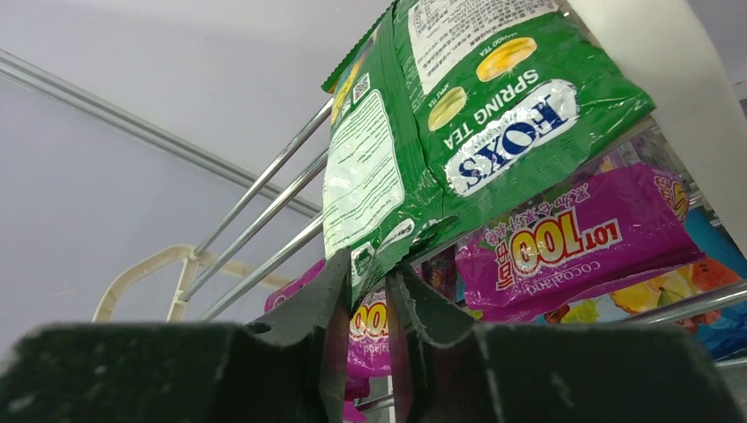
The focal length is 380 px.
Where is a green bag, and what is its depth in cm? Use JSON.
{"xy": [476, 78], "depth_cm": 12.7}
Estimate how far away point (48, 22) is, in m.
0.57
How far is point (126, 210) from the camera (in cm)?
72.8
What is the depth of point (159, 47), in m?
0.57
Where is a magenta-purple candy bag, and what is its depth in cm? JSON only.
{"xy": [595, 237], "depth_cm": 20.6}
